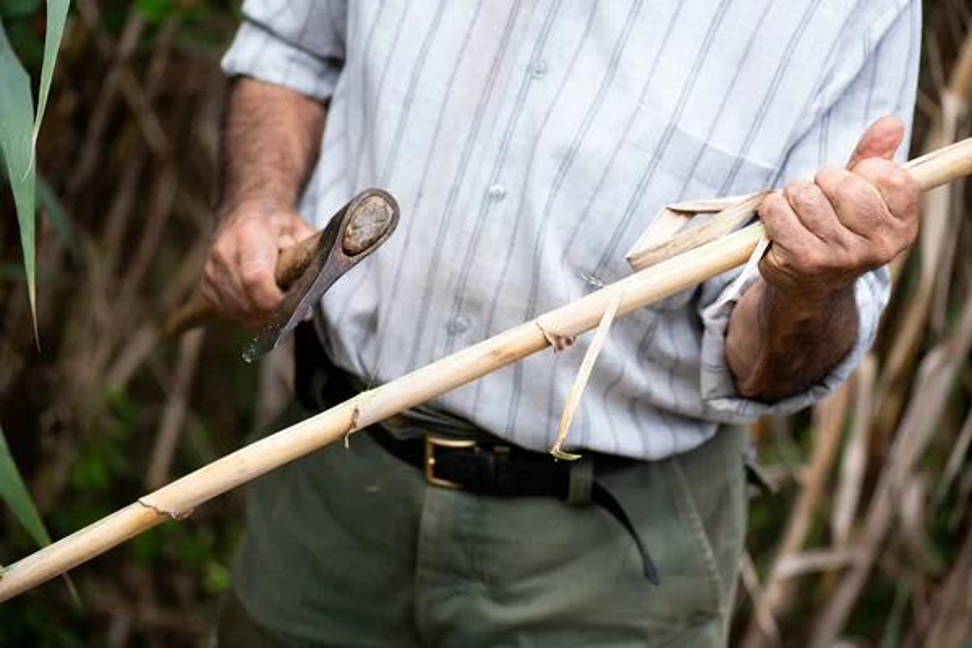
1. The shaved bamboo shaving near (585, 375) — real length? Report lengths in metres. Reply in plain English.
Estimated 0.12m.
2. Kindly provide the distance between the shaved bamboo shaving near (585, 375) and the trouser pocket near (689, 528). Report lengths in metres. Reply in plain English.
roughly 0.41m
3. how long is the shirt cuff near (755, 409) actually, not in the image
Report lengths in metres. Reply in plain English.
Looks like 0.16m.
